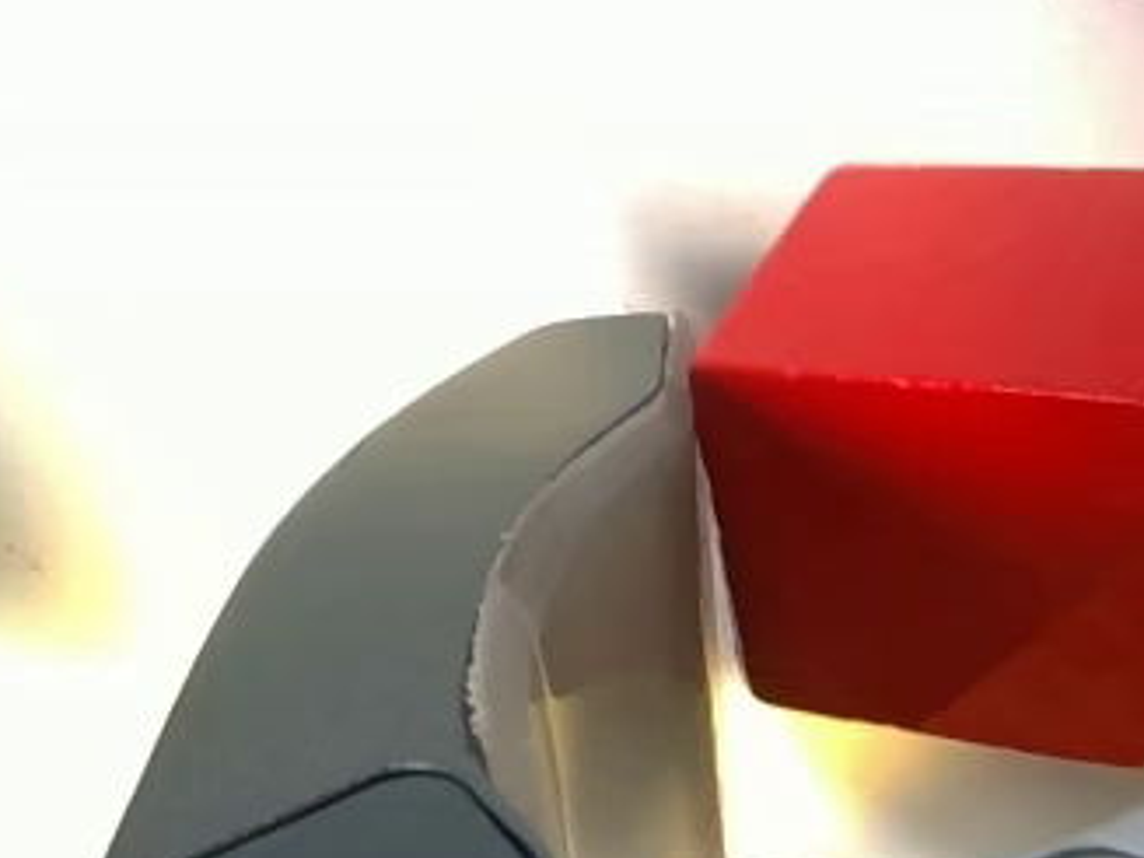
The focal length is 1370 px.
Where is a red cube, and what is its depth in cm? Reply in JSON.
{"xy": [977, 464], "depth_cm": 10.7}
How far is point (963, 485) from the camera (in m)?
0.109
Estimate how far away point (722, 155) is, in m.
0.149
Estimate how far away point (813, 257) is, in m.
0.124
